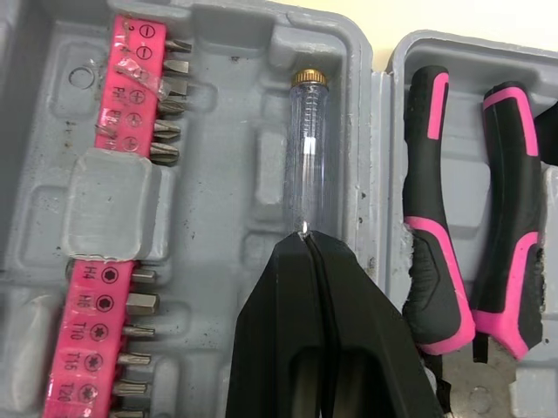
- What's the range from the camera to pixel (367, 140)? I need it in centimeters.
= 10.9
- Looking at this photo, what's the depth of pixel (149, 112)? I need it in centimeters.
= 10.4
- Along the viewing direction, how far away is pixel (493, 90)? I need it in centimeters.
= 12.9
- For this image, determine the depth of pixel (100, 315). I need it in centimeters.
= 9.2
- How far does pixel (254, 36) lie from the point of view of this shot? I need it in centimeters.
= 11.8
